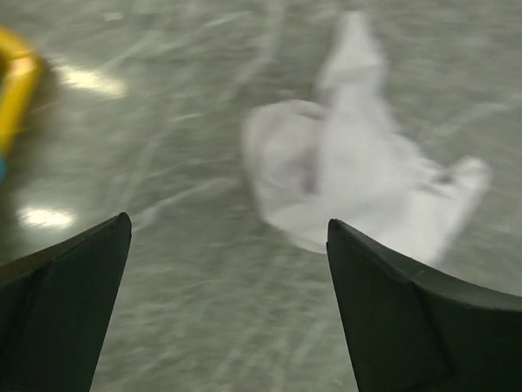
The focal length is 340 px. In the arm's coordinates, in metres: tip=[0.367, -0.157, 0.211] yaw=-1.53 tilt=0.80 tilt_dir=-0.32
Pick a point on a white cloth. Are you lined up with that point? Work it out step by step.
White cloth: at (333, 156)
Spot straight below the gripper: (167, 174)
Gap right in the picture ≈ 0.146 m
Gap up in the picture ≈ 0.019 m
Picture right, in the arm's axes = (cos(yaw), sin(yaw)) = (cos(-1.53), sin(-1.53)) = (0.041, -0.999)
Picture up, in the arm's axes = (-sin(yaw), cos(yaw)) = (0.999, 0.041)
Move = gap right × picture right + gap up × picture up = 0.146 × (0.041, -0.999) + 0.019 × (0.999, 0.041) = (0.025, -0.145) m
Target = tip + move = (0.367, -0.157) + (0.025, -0.145) = (0.392, -0.302) m
Length of the move = √(0.025² + (-0.145)²) = 0.147 m
Lined up (within 0.02 m)? 0.147 ≥ 0.02, so no
